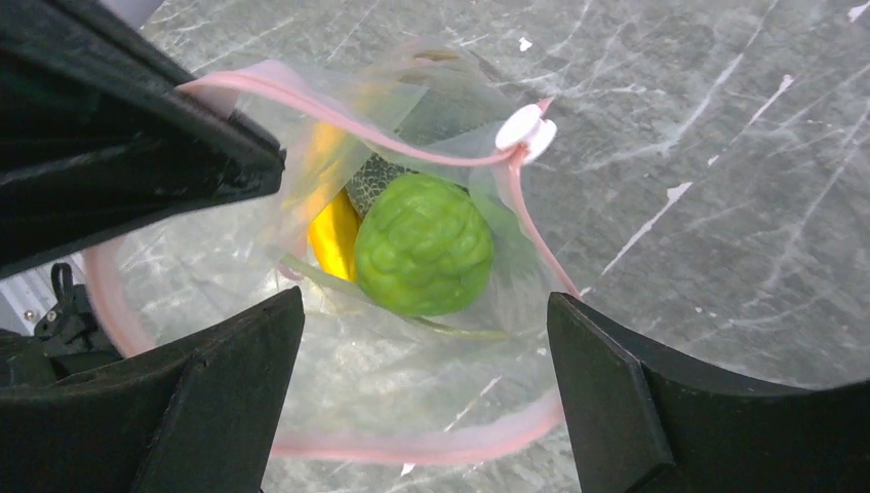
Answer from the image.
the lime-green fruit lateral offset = Left 0.4 cm
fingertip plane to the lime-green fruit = 6.2 cm
